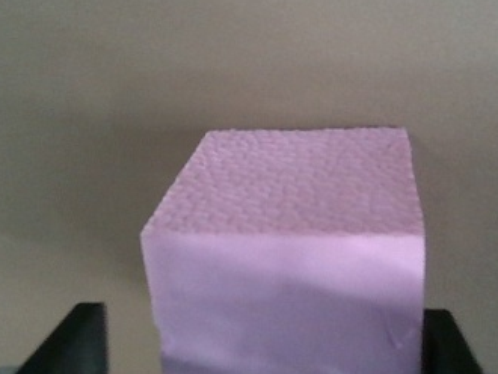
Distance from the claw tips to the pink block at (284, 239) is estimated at 6.2 cm.
